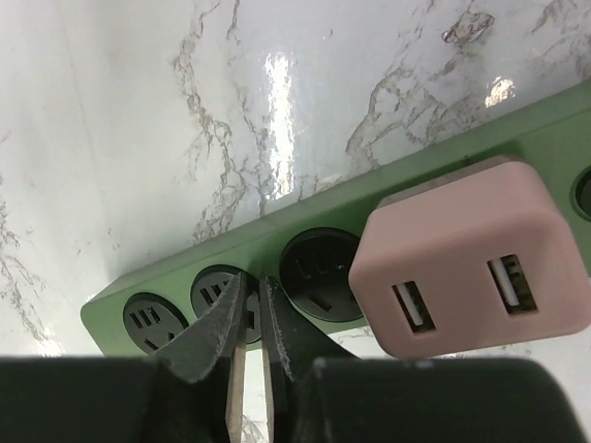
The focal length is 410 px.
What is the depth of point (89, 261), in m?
0.231
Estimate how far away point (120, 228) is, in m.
0.211
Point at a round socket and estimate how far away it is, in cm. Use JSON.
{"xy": [316, 258], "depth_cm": 13.5}
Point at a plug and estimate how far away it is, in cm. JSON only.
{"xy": [468, 262], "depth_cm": 8.1}
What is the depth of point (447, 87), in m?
0.130
